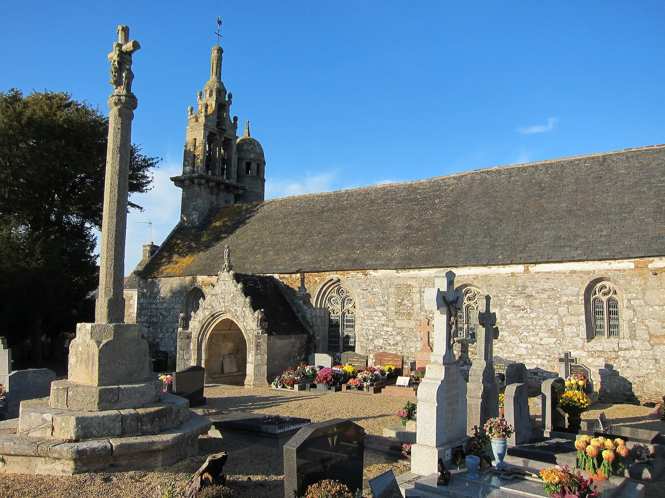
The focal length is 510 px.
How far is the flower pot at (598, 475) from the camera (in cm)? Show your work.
Opposite edges: (588, 477), (607, 477)
Actual size ~ 25.3 cm
Size in pixels = 607 - 588 = 19 px
Depth = focal length * actual size / size in pixels = 510 * 25.3 / 19 = 679.1 cm
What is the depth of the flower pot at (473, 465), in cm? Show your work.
Opposite edges: (472, 455), (472, 479)
Actual size ~ 31.8 cm
Size in pixels = 479 - 455 = 24 px
Depth = focal length * actual size / size in pixels = 510 * 31.8 / 24 = 675.8 cm
